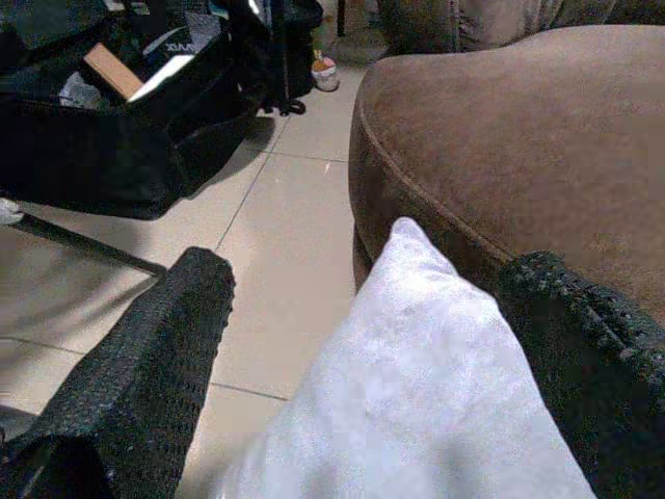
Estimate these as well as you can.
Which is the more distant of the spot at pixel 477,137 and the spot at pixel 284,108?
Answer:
Out of the spot at pixel 477,137 and the spot at pixel 284,108, the one further from the camera is the spot at pixel 284,108.
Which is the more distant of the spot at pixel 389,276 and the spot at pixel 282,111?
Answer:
Out of the spot at pixel 389,276 and the spot at pixel 282,111, the one further from the camera is the spot at pixel 282,111.
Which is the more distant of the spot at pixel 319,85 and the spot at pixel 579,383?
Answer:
Out of the spot at pixel 319,85 and the spot at pixel 579,383, the one further from the camera is the spot at pixel 319,85.
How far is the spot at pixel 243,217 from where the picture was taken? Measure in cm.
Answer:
The range from the camera to the spot at pixel 243,217 is 82.6 centimeters.
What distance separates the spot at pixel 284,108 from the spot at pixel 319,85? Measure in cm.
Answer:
As the crow flies, the spot at pixel 284,108 to the spot at pixel 319,85 is 16.2 centimeters.
